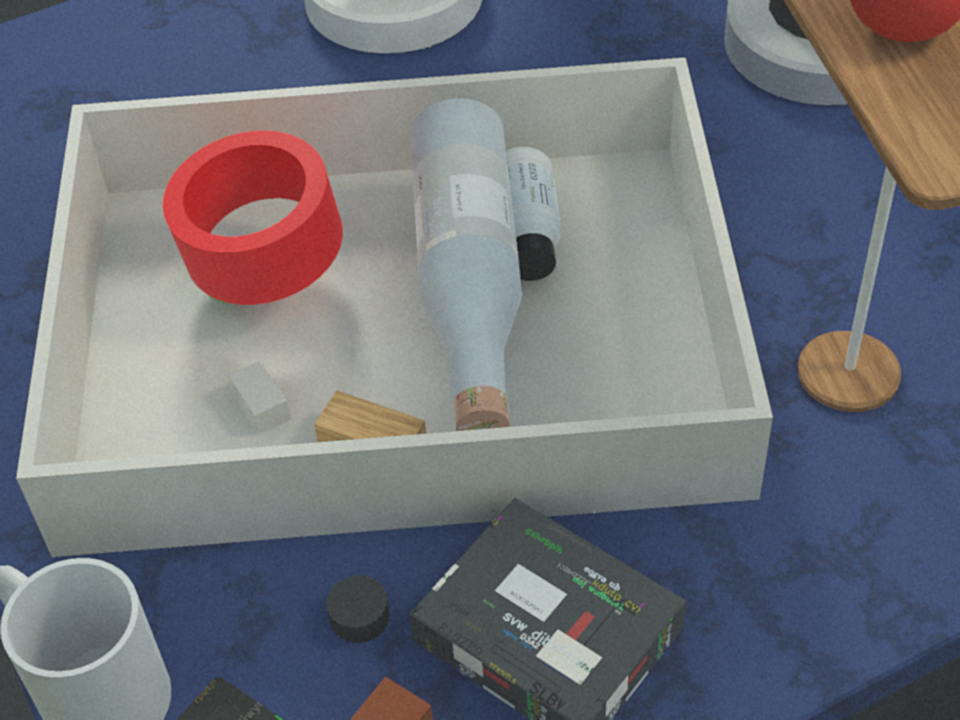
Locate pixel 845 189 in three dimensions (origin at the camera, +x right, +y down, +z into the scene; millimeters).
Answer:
(244, -114, 1048)

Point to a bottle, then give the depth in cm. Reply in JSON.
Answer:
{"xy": [534, 211], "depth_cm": 98.3}

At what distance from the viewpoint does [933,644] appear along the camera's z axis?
2.706 ft

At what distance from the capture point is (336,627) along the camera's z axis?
0.84m

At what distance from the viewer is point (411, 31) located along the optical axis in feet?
3.75

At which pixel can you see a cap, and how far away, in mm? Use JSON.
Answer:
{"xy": [358, 609], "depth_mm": 834}

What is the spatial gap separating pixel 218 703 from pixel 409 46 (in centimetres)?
53.4

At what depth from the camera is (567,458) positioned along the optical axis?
0.85m

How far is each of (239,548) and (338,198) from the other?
11.03 inches

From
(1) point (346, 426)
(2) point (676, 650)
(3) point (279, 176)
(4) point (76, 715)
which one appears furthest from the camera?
(3) point (279, 176)

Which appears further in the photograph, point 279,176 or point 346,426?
point 279,176

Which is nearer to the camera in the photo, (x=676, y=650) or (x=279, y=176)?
(x=676, y=650)

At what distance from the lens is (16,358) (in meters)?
0.98

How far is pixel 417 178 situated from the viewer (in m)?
0.97

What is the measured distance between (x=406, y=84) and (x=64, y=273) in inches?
9.92

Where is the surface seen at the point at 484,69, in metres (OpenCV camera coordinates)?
(0.003, -0.211, 1.144)

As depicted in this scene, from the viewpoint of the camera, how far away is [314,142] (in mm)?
1049

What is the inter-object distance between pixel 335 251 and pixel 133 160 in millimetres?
180

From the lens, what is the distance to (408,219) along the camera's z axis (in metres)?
1.04
